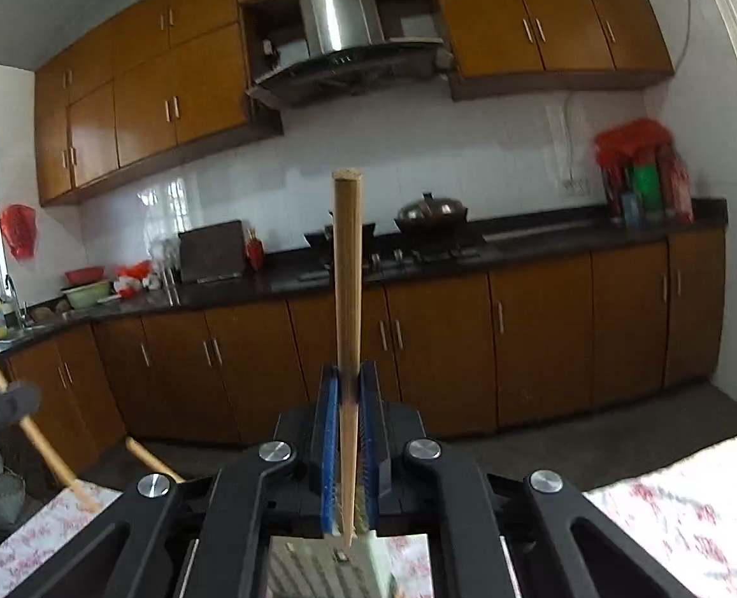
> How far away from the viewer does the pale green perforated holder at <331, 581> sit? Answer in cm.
30 cm
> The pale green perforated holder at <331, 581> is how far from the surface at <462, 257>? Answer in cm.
130 cm
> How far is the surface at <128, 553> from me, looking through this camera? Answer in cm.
5 cm
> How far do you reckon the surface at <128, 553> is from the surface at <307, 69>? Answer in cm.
167 cm
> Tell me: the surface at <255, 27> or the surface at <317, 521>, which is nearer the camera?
The surface at <317, 521>
